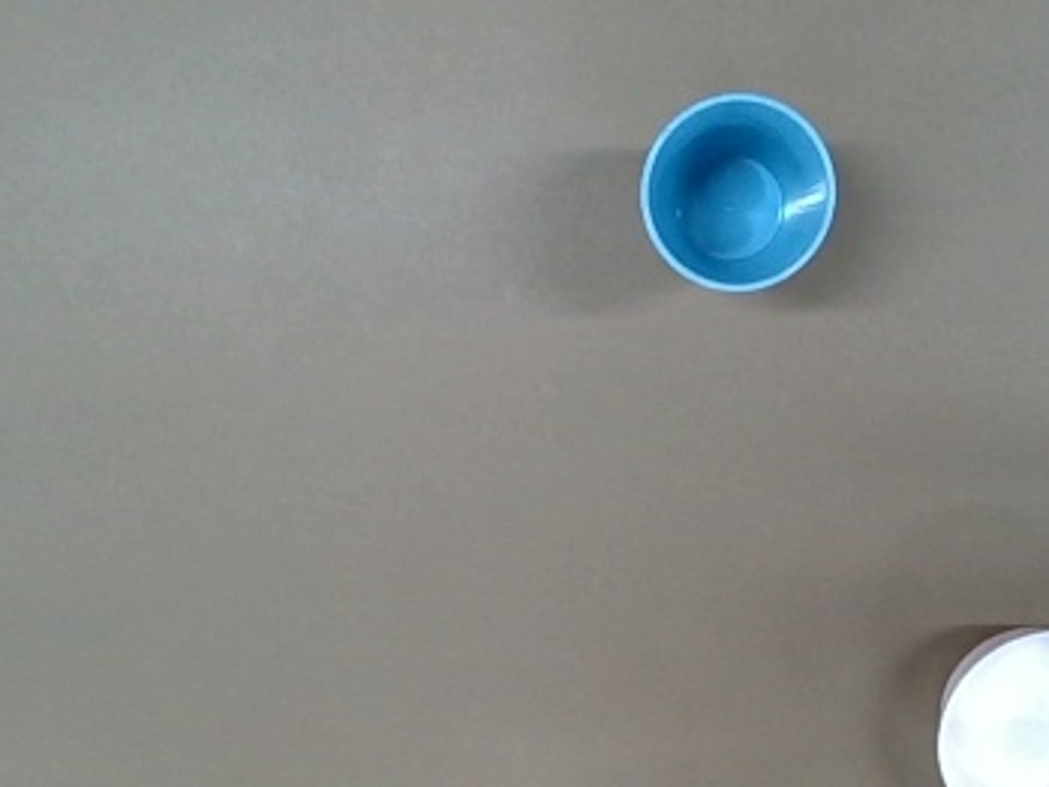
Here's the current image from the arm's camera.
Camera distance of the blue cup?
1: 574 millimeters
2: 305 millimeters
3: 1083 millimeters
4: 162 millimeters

1

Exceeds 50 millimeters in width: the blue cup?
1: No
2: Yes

2

